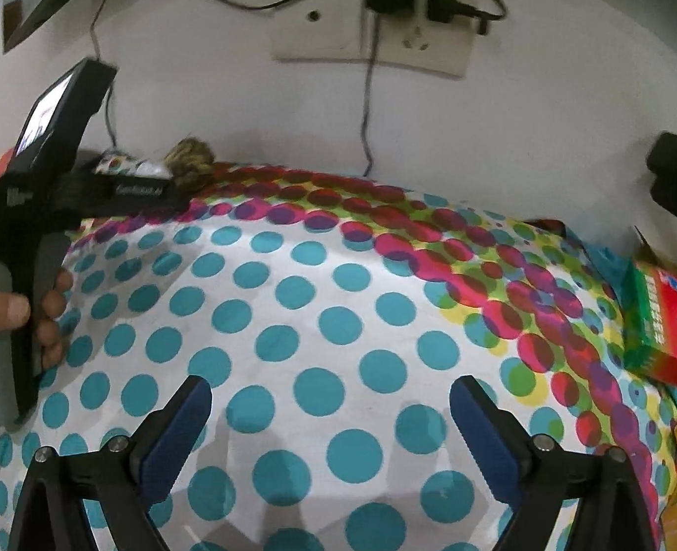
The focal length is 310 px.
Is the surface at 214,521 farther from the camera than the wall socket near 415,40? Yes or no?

No.

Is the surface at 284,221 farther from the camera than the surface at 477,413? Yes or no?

Yes.

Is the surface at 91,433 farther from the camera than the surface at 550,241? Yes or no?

No.

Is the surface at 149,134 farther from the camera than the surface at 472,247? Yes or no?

Yes.

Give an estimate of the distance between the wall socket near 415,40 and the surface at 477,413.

254 mm.

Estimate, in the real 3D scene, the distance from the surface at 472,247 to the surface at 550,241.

97 mm.

